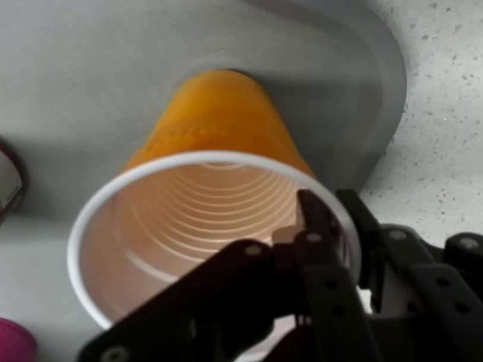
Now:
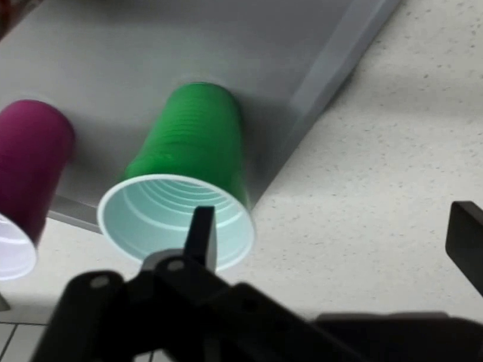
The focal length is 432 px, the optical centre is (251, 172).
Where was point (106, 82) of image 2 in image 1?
[64, 289]
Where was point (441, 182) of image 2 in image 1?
hidden
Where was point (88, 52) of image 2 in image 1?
[42, 265]
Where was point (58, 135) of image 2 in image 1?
[15, 353]
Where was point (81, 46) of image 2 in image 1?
[34, 261]
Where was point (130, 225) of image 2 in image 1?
out of view
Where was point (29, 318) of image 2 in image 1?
out of view
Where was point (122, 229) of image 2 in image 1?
out of view
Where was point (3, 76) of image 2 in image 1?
out of view
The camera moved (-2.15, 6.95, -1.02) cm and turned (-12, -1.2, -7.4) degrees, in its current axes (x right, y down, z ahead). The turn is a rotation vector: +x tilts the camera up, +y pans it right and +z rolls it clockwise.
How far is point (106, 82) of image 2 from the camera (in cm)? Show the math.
Match in image 1: (64, 289)
Lens distortion: small
Without the rotation = (64, 289) rotated by (12, 1.2, 7.4) degrees = (72, 172)
Parallax in y = 172 - 82 = 90 px
Pixels from centre = 172 - 172 = 0 px
Depth = (focal length * move down - pixels from centre * move ahead) / parallax = (432 * 6.95 - 0 * (-1.02)) / 90 = (3002.4 - 0) / 90 = 3002.4 / 90 = 33.4 cm
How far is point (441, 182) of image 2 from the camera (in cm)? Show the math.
Match in image 1: hidden, so can't triangulate
Depth by eye ~ 38.0 cm
